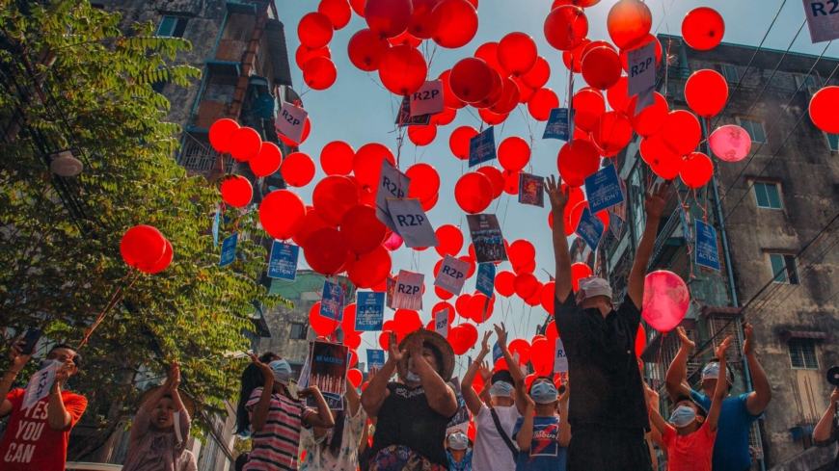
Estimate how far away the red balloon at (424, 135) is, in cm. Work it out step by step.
Endpoints: (407, 133), (436, 133)
Physical span ≈ 36.0 cm
Apparent span = 436 − 407 = 29 px
Focal length ≈ 580 px
Depth = focal length × physical span ÷ apparent span = 580 × 36.0 ÷ 29 = 720.0 cm
